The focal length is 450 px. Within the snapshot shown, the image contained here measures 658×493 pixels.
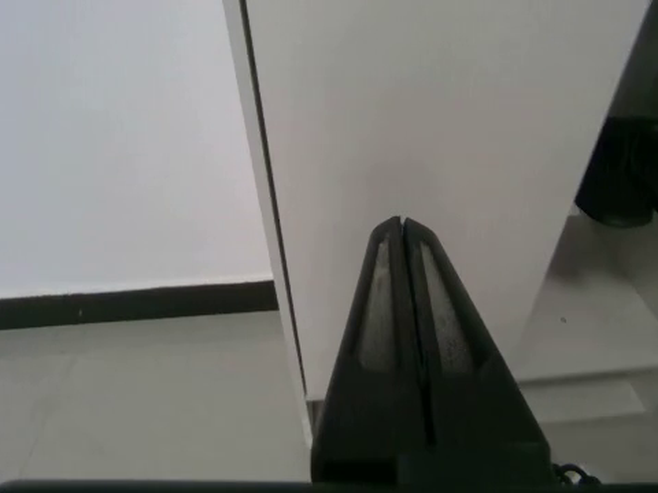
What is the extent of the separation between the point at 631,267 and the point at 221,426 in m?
0.61

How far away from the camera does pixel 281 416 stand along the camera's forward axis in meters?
0.62

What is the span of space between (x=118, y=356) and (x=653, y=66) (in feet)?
2.73

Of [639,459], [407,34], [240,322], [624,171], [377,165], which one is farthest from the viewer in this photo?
[240,322]

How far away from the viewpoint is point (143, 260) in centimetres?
67.6

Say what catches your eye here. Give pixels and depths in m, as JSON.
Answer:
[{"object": "floor", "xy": [107, 397], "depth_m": 0.657}]

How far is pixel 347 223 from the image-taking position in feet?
1.07

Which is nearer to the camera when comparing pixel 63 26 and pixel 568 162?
pixel 568 162

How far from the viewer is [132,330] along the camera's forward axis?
0.73 m

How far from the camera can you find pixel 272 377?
659 mm

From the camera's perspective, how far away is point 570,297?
582 millimetres

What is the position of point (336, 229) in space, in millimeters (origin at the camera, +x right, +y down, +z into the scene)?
(5, -12, 327)

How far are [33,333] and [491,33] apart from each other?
0.79 m

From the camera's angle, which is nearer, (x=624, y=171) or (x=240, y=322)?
(x=624, y=171)

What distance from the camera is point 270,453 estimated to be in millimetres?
582

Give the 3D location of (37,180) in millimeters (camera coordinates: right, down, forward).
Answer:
(-364, -83, 593)

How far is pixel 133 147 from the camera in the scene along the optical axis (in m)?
0.57

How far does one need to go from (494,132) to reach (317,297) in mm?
186
